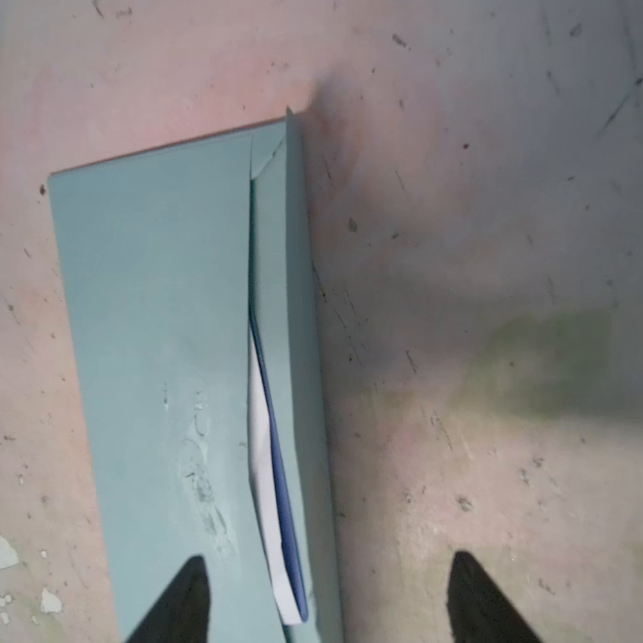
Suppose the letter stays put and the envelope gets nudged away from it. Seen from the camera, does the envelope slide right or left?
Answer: left
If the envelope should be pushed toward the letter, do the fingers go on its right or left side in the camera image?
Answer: left
